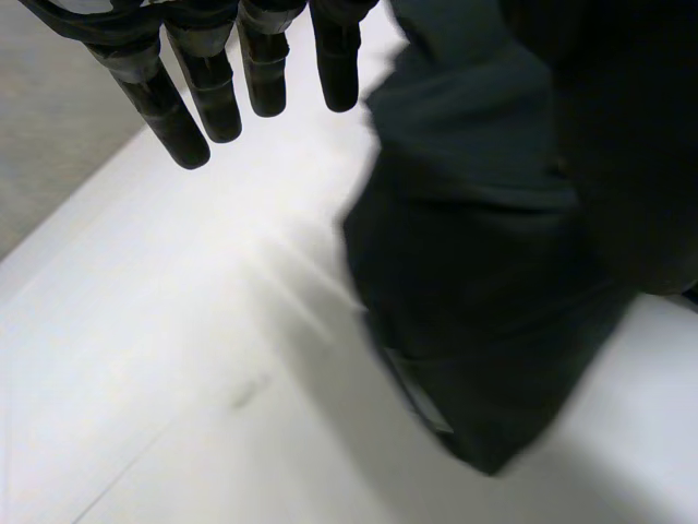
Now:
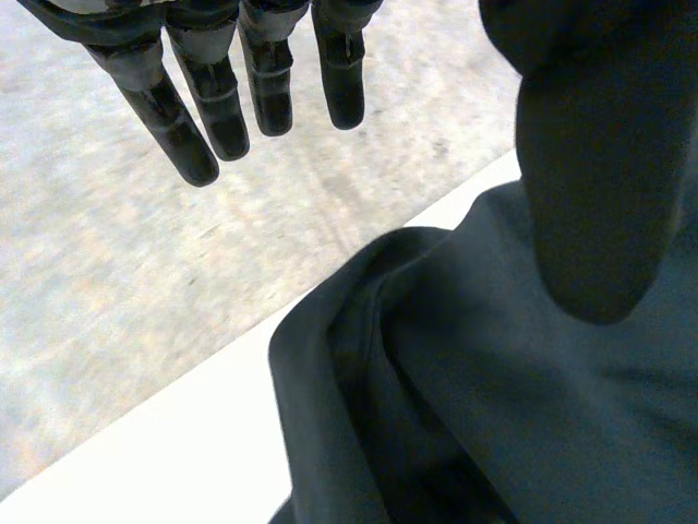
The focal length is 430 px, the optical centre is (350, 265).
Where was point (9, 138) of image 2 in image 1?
out of view
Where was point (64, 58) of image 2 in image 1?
out of view
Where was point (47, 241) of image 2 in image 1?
out of view
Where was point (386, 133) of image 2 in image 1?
out of view
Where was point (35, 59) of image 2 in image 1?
out of view
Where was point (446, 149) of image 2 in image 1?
out of view
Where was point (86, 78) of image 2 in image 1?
out of view
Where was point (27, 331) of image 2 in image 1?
out of view
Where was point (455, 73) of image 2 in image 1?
out of view
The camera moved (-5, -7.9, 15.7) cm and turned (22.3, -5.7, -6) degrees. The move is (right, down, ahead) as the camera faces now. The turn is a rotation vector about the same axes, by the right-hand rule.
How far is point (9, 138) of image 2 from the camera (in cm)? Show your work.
Same point in image 1: out of view, so can't triangulate
Depth by eye ≈ 45.6 cm
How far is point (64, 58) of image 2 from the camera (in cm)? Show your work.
Same point in image 1: out of view, so can't triangulate
Depth by eye ≈ 46.4 cm
